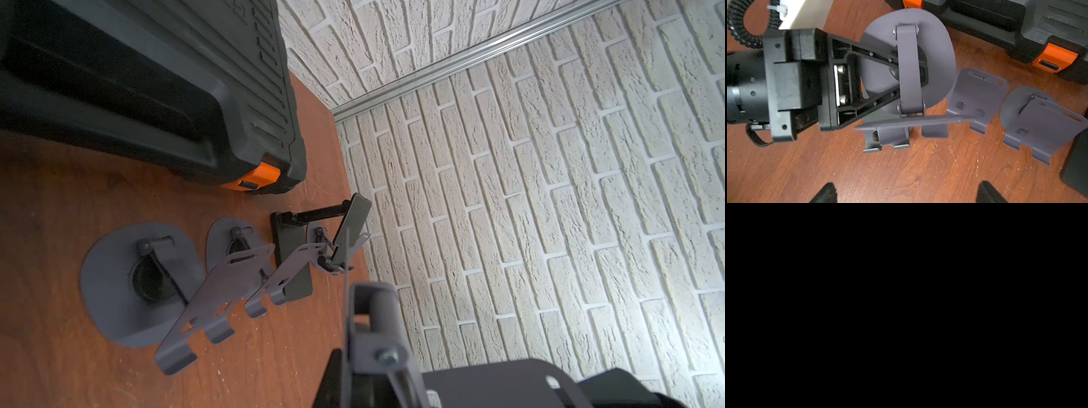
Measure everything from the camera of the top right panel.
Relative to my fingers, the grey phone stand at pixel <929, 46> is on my right.
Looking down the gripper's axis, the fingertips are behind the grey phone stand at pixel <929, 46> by 9.9 centimeters.
